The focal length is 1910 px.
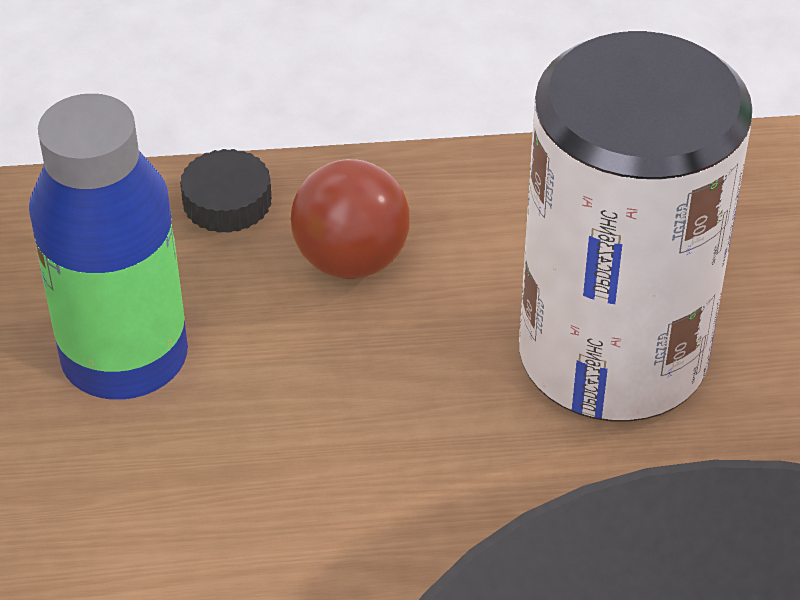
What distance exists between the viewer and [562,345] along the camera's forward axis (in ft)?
2.06

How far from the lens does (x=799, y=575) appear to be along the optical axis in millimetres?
587

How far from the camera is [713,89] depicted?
22.82 inches

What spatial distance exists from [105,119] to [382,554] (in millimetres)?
163

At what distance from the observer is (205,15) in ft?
6.15

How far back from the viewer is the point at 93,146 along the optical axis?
58.6 cm

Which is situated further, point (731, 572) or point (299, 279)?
point (299, 279)

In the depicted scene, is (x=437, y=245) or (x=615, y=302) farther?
(x=437, y=245)

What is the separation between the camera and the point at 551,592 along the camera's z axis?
575 mm

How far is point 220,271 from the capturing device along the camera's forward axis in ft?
2.29

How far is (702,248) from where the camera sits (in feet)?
1.94

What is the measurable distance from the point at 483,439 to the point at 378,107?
116.3cm

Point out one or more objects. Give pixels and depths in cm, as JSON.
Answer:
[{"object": "can", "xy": [629, 221], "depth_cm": 57.4}, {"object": "ball", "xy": [350, 219], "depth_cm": 66.3}]

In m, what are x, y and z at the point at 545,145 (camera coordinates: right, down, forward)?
(0.044, -0.047, 0.577)

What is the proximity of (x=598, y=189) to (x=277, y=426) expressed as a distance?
0.489 feet

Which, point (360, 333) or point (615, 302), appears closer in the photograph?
point (615, 302)

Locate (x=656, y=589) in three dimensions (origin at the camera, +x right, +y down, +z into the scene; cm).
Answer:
(7.9, 8.9, 58.8)

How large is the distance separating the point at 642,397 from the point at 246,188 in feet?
0.57
